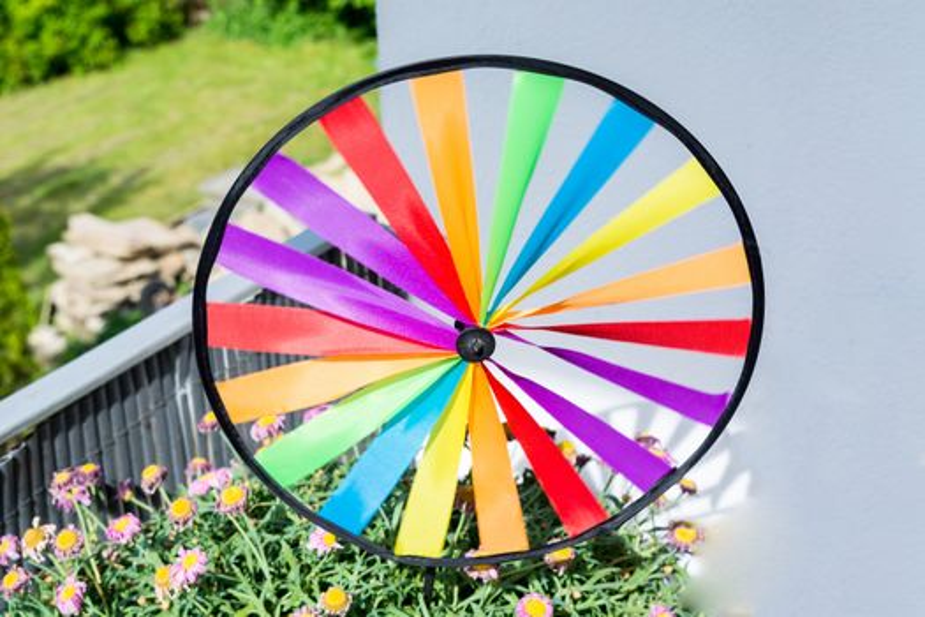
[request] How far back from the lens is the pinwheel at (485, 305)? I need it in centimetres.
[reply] I'd say 107.5cm.
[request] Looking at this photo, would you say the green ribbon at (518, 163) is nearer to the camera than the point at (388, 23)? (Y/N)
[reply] Y
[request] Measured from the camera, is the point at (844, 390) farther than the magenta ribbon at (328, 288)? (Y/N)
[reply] Y
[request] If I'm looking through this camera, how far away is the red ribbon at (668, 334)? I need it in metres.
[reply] It's roughly 1.082m from the lens.
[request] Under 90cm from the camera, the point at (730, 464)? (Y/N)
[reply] N
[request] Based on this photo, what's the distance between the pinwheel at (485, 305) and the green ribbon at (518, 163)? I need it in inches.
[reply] I get 3.8in.
